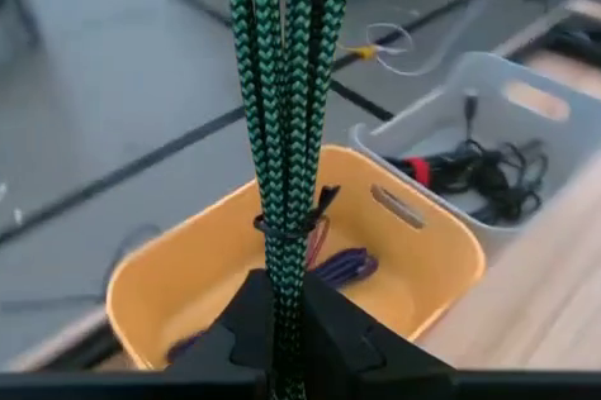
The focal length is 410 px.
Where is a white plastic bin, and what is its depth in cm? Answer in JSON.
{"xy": [567, 118], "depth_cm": 35.3}
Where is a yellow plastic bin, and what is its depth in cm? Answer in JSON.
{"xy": [178, 279], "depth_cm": 28.8}
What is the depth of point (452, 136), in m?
0.419
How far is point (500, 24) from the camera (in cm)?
222.8
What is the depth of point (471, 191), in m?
0.380
